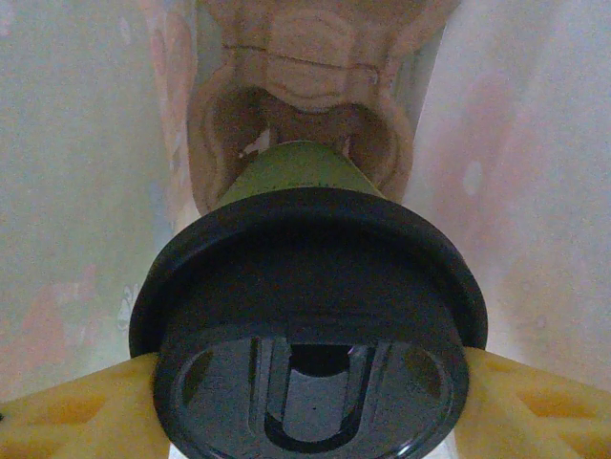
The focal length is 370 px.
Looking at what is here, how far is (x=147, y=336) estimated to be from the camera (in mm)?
92

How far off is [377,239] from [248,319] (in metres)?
0.035

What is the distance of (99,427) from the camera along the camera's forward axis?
0.061 metres

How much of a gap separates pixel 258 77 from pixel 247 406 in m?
0.130

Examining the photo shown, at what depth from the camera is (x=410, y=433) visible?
0.277 feet

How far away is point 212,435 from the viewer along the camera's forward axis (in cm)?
8.4

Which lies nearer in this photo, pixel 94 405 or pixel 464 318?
pixel 94 405

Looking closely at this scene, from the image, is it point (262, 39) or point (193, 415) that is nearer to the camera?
point (193, 415)

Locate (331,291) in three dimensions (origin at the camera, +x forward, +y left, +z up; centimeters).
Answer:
(7.4, -0.5, -1.2)

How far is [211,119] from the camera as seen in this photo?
16.4 centimetres

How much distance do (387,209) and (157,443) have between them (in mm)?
73

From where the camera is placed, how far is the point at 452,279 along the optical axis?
0.090 metres

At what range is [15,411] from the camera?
0.065 m

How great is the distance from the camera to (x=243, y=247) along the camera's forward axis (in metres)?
0.085

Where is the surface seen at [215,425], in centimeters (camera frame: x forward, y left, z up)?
(8.3, 2.1, -4.4)

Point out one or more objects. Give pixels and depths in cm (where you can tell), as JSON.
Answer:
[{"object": "brown moulded pulp carrier", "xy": [305, 86]}, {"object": "takeout coffee", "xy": [310, 287], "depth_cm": 7.5}]

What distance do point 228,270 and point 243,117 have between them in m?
0.108
